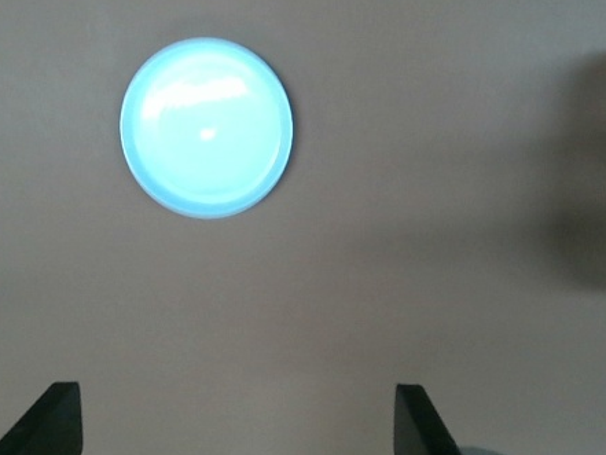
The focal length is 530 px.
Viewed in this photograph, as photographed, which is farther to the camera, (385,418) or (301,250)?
(385,418)

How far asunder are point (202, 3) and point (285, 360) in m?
0.409

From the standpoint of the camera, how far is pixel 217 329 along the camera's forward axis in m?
0.622

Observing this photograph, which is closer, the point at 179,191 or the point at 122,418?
the point at 179,191

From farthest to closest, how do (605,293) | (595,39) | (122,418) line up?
(122,418) → (605,293) → (595,39)

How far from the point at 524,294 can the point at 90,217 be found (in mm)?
497

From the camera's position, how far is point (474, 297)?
1.991ft

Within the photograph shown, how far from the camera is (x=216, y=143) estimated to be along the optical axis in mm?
571

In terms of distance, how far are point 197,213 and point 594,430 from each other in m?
0.519

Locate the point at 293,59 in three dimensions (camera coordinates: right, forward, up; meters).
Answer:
(-0.011, 0.558, 0.177)

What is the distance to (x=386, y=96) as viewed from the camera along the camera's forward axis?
0.563 m

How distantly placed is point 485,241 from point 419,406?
48.8 centimetres

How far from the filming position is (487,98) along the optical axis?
56.2cm

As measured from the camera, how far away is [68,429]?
0.466ft

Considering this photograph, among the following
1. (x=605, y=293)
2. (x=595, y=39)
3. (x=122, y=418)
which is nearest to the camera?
(x=595, y=39)

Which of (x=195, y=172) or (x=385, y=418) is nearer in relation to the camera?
(x=195, y=172)

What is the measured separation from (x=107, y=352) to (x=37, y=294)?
0.356 ft

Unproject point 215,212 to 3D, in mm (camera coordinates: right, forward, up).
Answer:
(-96, 577, 17)

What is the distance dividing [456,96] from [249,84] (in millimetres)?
217

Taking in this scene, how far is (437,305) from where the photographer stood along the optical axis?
610 mm

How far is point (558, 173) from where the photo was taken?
0.577m

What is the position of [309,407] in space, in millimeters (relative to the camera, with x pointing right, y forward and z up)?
(7, 640, -214)

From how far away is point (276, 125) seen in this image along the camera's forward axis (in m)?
0.562
